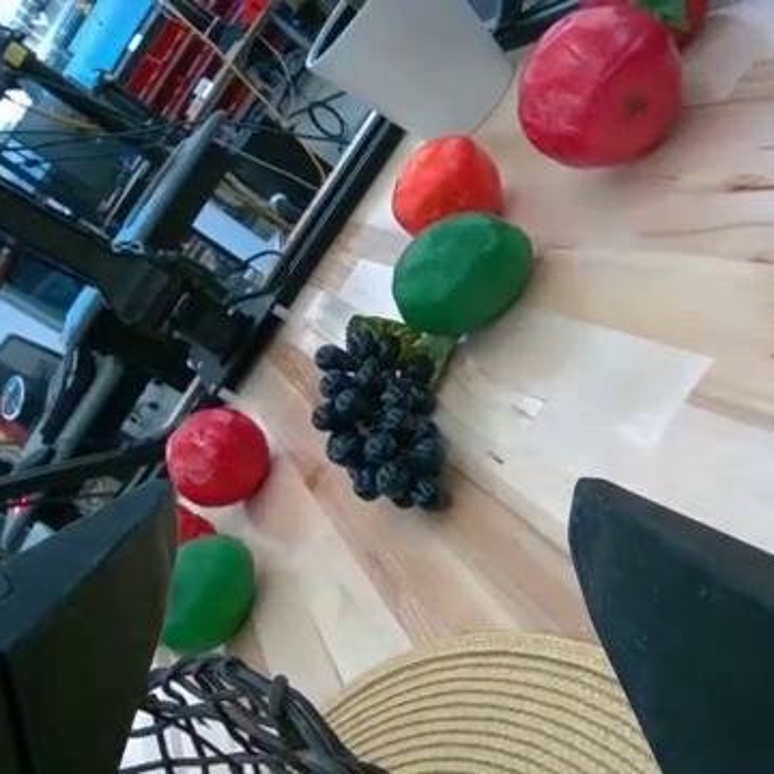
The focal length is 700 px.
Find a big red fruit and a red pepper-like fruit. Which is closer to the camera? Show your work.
Big red fruit: pixel (220, 448), depth: about 54.6 cm
Red pepper-like fruit: pixel (600, 87), depth: about 34.5 cm
Depths: 34.5 < 54.6
Closer to the camera: red pepper-like fruit
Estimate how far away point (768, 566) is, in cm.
7.6
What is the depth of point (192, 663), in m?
0.242
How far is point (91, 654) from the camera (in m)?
0.076
